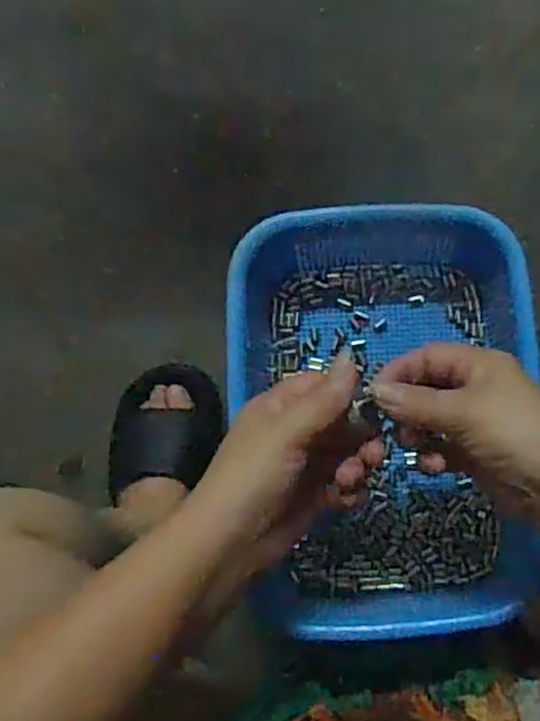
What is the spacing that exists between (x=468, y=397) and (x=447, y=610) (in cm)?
19.7

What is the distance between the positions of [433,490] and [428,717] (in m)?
0.158

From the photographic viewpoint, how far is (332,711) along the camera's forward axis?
1.510 ft

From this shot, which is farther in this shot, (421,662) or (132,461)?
(132,461)

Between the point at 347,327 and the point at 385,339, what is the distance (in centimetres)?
3.1

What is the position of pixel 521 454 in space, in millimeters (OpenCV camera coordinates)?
(129, 48, 330)

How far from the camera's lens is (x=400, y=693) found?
46.9 cm

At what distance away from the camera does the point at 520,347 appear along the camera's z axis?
1.505ft

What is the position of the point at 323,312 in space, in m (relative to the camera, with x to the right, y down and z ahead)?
(0.046, -0.035, 0.535)

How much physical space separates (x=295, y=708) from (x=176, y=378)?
1.270ft

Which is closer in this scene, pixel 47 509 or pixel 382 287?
pixel 47 509

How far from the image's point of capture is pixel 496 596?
0.465 metres

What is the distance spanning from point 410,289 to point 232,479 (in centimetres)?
24.3

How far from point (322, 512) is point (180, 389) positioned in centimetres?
29.9

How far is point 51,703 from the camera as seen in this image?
1.107ft

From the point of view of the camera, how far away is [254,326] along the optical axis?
1.766 ft

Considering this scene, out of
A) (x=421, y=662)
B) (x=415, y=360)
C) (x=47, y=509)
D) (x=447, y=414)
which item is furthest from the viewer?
(x=421, y=662)

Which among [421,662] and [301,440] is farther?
[421,662]

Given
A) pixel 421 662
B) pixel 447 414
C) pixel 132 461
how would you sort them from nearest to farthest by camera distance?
pixel 447 414
pixel 421 662
pixel 132 461

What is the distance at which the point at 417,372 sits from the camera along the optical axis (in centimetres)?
38.7

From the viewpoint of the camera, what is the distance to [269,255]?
1.774 ft

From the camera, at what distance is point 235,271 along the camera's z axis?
48.1 cm

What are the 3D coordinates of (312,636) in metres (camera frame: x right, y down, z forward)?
(0.029, 0.179, 0.432)
